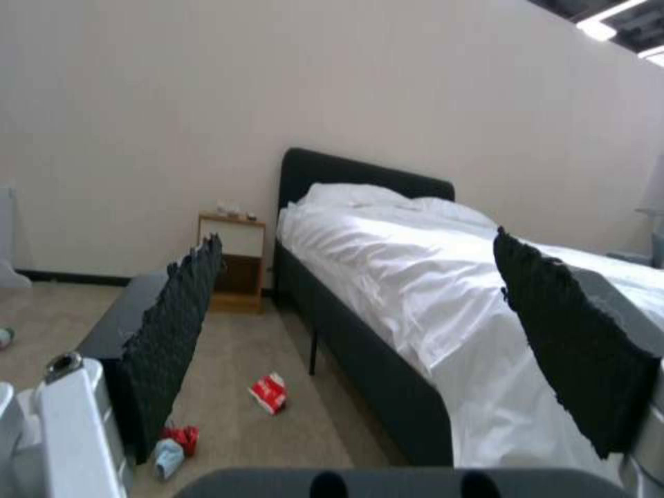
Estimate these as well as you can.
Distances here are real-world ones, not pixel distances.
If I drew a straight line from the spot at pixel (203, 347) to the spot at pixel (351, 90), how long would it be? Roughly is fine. About 6 feet
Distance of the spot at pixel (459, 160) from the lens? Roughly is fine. About 10 feet
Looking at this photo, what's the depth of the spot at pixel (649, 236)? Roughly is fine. About 13 feet
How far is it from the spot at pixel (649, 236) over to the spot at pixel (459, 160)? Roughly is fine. About 9 feet
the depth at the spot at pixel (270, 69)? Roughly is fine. About 7 feet
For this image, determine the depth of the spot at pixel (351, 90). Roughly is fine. About 8 feet
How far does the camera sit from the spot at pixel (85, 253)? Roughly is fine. About 7 feet
